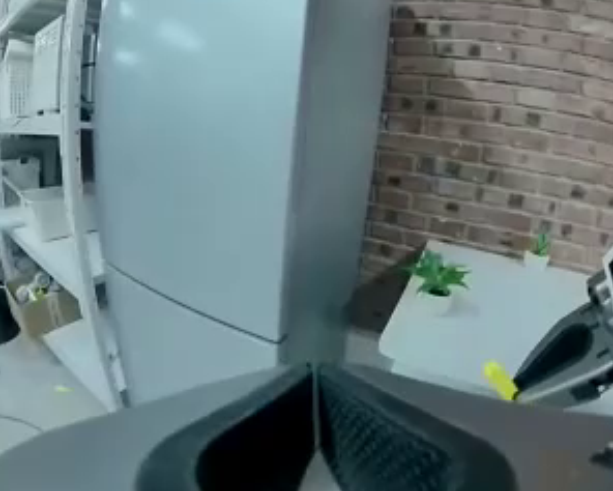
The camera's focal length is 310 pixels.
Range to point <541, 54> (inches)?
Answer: ~25.0 in
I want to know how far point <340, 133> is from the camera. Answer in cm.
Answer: ~57.2 cm
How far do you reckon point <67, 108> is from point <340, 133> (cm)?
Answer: ~59.0 cm
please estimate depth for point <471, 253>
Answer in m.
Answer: ~0.837 m
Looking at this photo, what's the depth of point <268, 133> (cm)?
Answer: ~40.1 cm
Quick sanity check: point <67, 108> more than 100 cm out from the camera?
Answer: no
